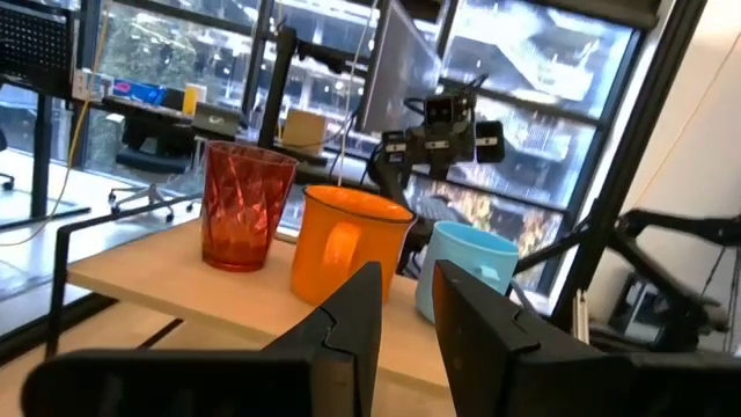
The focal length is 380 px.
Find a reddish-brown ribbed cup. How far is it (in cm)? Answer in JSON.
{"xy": [250, 173], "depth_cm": 34.5}
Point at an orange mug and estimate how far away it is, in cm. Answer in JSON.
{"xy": [356, 224], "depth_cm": 31.4}
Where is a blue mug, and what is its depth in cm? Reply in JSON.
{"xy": [482, 253], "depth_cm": 32.7}
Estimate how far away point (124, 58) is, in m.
3.189
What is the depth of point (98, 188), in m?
2.767
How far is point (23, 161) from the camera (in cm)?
267.5
